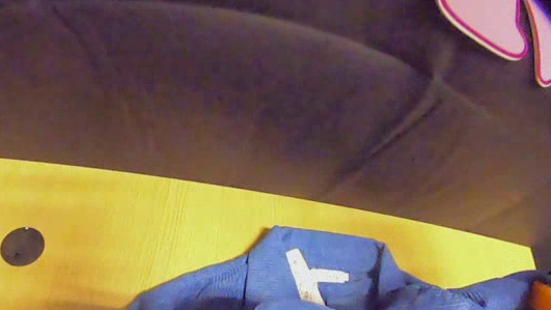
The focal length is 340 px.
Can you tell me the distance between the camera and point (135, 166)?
382mm

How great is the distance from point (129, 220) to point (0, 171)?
223 mm

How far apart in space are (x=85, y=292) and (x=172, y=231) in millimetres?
141

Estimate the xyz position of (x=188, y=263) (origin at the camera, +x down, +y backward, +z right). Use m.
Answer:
(0.147, -0.365, -0.100)

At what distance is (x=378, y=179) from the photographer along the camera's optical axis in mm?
432

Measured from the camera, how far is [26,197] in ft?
1.147

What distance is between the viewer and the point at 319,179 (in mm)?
430

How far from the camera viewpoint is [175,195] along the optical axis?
433 millimetres

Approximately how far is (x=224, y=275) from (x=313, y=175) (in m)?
0.177

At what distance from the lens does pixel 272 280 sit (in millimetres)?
360

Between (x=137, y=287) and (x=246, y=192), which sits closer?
(x=137, y=287)

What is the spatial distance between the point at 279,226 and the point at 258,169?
8.6 cm

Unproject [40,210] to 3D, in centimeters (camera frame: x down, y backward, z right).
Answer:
(7.5, -34.5, -30.1)

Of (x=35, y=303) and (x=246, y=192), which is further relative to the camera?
(x=246, y=192)

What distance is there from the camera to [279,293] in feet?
1.150

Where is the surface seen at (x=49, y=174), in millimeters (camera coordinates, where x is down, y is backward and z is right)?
(21, -387, -314)

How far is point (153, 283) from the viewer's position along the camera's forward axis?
1.079ft

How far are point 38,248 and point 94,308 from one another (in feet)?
0.383

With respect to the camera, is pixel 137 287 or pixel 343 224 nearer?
pixel 137 287

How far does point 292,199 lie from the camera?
48.6 cm

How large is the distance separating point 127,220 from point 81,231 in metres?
0.062
